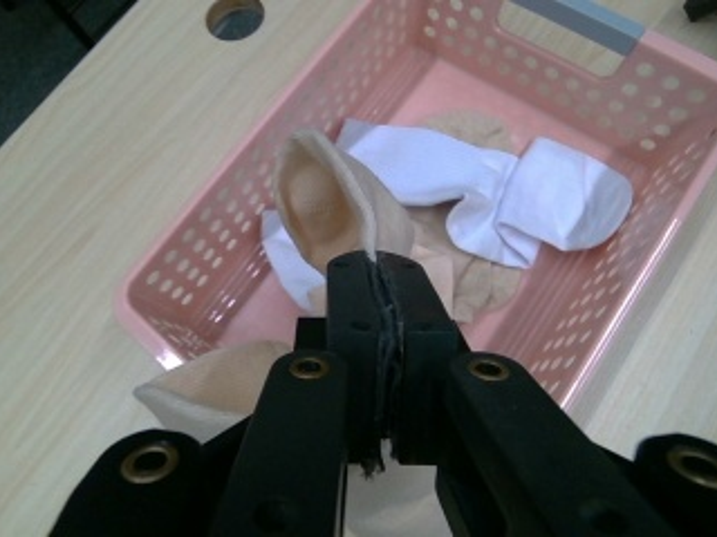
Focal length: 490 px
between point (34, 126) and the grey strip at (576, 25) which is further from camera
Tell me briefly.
The more distant is point (34, 126).
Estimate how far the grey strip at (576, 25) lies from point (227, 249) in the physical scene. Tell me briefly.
Looks like 9.9 inches.
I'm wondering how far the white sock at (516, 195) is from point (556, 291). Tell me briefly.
About 2.6 inches.
